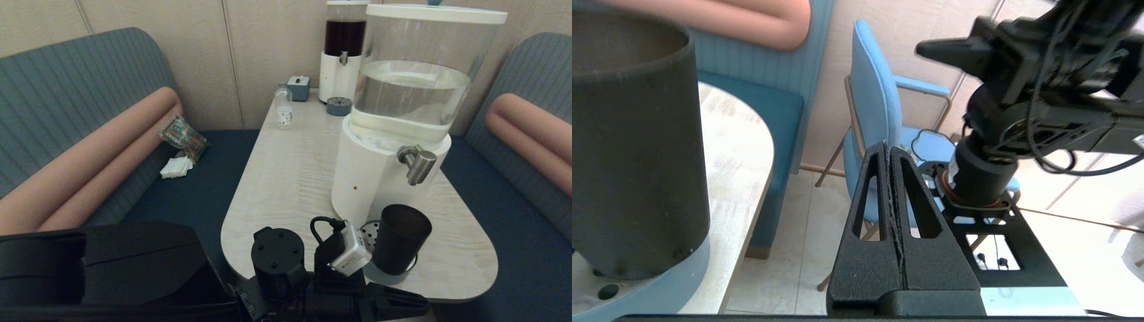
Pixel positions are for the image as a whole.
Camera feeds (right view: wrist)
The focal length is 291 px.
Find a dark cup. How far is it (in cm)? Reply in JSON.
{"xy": [634, 156], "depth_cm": 11.1}
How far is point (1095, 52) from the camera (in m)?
0.283
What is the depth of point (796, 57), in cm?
106.8
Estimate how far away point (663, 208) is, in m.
0.135
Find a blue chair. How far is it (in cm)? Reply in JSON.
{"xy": [880, 111], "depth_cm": 61.8}
